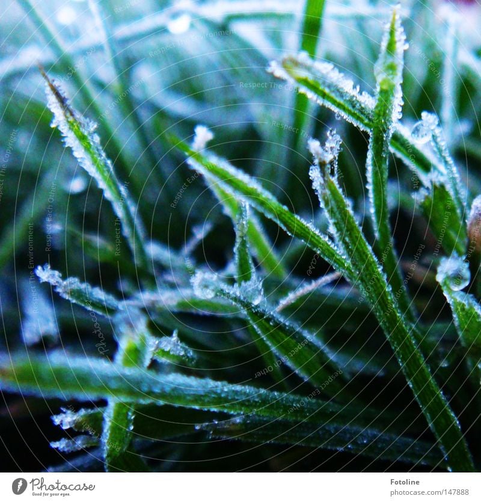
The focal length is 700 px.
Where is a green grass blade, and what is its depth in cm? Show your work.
Position in the image: (386, 306)
Edges: (312, 140), (463, 470)
Span in the image = sqrt((463 - 312)^2 + (470 - 140)^2) = 363 px
Physical span: about 3.9 cm
Distance = focal length * physical span / span in the image = 700 * 3.9 / 363 = 7.5 cm
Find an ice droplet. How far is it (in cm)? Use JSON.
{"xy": [454, 272], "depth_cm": 7.8}
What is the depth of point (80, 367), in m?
0.069
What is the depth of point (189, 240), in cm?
9.3
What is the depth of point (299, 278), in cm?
8.7
